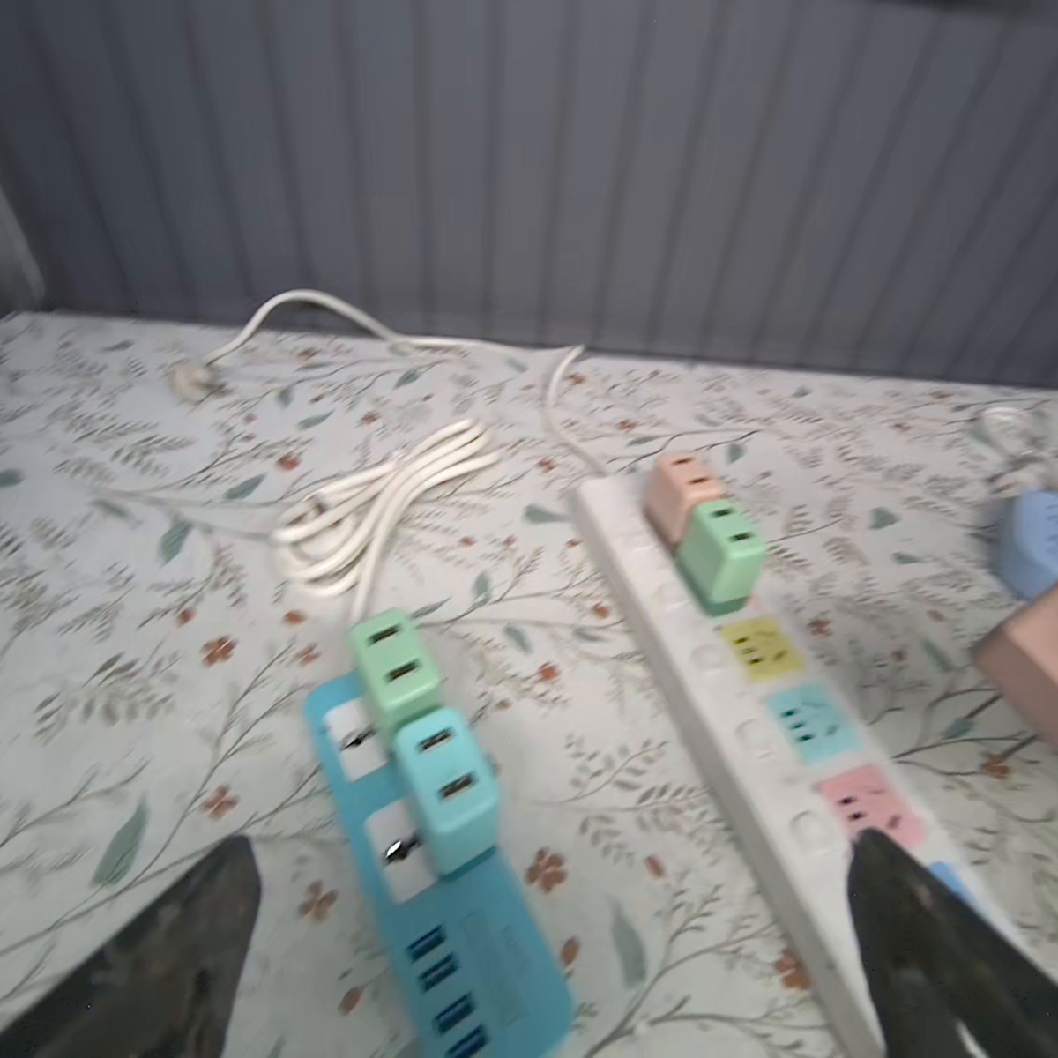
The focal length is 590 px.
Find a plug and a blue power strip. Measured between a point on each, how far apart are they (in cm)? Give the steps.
Plug: at (442, 765), depth ≈ 20.5 cm
Blue power strip: at (483, 986), depth ≈ 20.0 cm
Difference across the image ≈ 6.9 cm
Depth difference = 20.5 - 20.0 = 0.5 cm
Distance = √(difference across the image² + depth difference²) = √(6.9² + 0.5²) = 6.9 cm
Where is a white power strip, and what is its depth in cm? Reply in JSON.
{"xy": [800, 777], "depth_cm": 26.4}
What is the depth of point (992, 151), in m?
0.52
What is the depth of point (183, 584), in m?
0.34
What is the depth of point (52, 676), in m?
0.29
